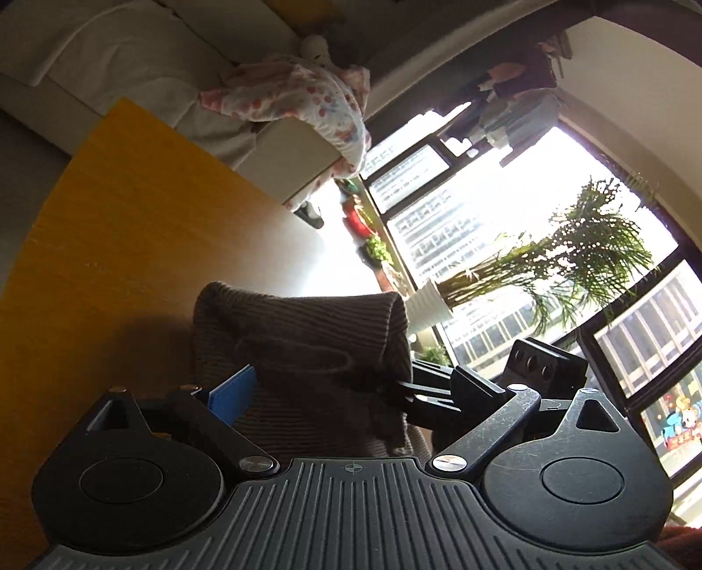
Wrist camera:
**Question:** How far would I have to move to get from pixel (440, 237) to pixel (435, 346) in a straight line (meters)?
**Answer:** 1.12 m.

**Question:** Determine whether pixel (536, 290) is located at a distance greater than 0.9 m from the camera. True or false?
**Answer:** True.

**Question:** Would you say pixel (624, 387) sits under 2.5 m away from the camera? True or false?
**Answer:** True.

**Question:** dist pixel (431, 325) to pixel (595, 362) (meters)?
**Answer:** 1.21 m.

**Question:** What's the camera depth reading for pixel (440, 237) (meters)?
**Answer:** 2.94 m.

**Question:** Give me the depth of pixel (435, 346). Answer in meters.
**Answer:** 2.30 m.

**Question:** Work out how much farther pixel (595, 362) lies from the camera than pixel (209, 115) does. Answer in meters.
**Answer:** 1.00 m.

